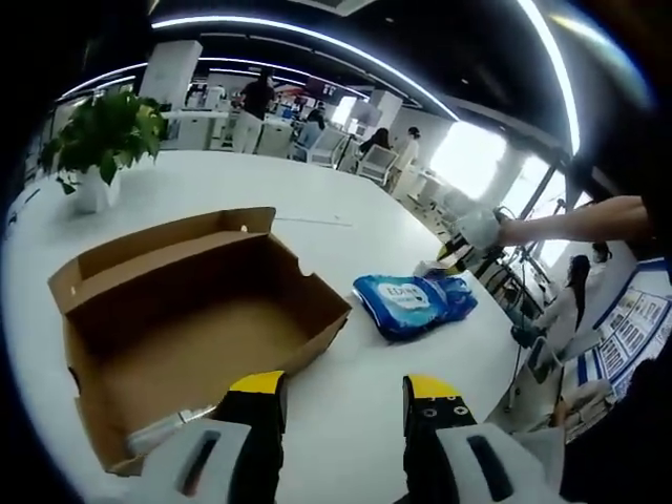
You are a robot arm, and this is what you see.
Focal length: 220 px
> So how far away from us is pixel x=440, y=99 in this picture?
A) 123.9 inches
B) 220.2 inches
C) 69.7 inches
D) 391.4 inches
A
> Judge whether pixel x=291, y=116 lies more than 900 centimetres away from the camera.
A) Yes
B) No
B
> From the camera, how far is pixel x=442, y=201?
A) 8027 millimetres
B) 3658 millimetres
B
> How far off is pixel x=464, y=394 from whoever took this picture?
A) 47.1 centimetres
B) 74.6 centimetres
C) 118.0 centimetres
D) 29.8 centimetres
D
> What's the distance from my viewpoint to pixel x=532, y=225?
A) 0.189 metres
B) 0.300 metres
B
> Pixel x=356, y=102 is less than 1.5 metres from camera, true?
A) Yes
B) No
B
